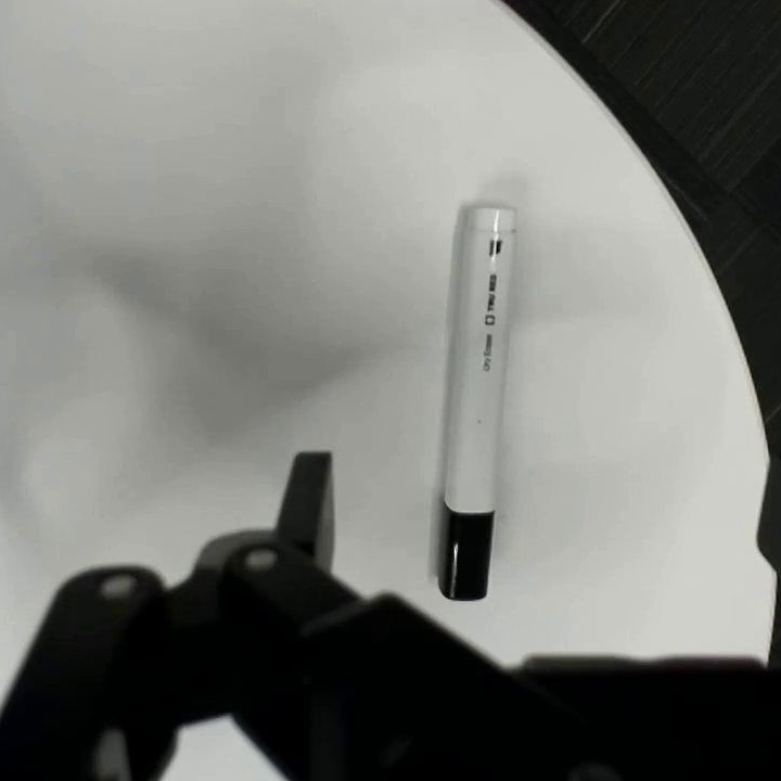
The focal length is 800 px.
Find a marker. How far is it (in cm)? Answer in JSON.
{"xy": [488, 240], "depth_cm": 25.2}
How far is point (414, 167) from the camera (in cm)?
25.4
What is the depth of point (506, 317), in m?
0.26
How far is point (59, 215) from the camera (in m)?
0.25
